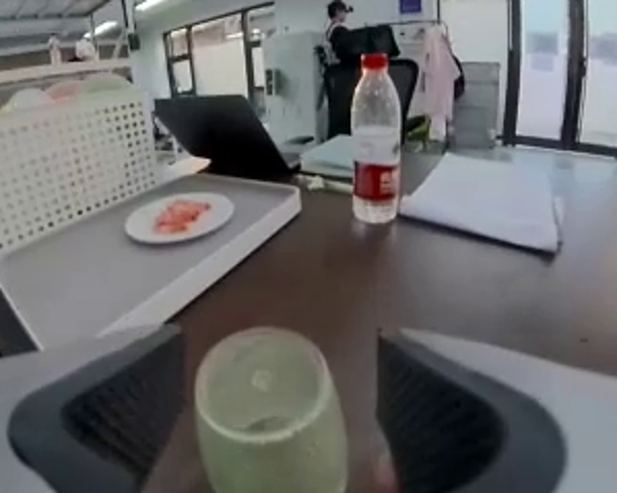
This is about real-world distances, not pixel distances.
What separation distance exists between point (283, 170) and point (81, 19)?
222.9cm

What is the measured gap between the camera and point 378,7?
10.112 ft

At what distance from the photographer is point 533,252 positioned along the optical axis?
34.3 centimetres

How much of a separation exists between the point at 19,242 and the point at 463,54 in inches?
168.06

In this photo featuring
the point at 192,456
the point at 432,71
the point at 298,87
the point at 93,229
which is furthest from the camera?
the point at 298,87

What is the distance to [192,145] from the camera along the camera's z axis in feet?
2.120

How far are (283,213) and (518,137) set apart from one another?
4.099m

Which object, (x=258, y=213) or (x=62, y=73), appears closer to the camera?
(x=258, y=213)

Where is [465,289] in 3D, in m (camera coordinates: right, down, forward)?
(0.156, 0.047, 0.304)

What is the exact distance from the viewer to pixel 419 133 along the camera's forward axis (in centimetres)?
306.1

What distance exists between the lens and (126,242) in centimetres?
36.3

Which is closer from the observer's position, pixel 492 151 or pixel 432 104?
pixel 432 104

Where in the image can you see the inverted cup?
[267,440]

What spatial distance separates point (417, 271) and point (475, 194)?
21.7 centimetres

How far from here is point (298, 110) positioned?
3.852 metres

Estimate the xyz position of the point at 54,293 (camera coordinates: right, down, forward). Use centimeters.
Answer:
(-26.2, 6.2, 27.2)

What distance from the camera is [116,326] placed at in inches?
8.91

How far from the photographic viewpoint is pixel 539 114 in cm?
308.6
